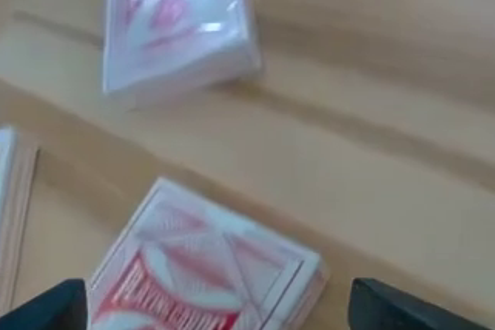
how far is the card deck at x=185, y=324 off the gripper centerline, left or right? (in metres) 0.009 m to the left
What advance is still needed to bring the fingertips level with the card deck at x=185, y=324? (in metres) 0.038 m
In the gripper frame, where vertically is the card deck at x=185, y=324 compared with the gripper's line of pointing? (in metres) 0.030 m down
